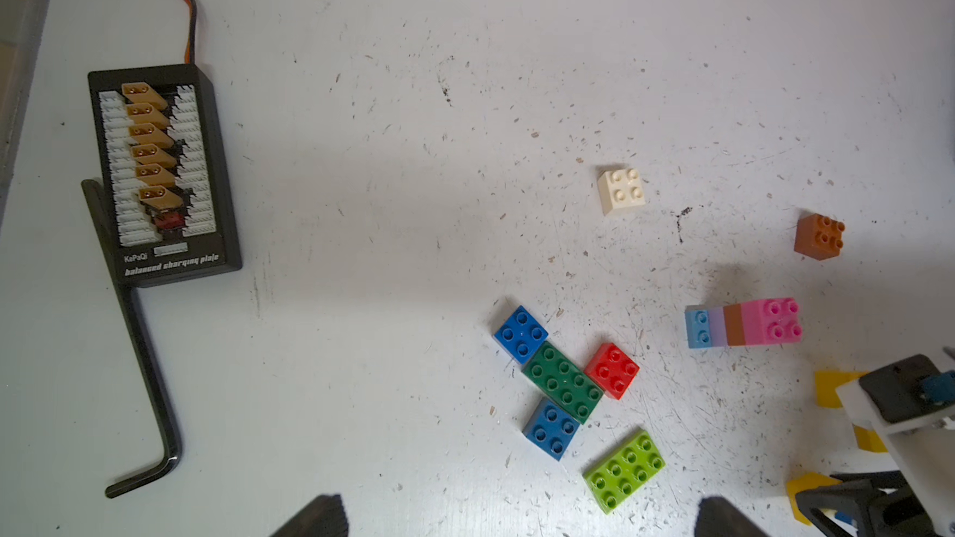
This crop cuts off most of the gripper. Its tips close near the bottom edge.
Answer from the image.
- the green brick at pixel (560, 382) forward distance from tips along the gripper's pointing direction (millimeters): 173
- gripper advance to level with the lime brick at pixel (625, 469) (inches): 5.7
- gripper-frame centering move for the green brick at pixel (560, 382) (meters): 0.032 right, 0.092 down
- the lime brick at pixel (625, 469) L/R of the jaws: right
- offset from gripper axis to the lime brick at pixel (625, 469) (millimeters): 84 right, 151 down
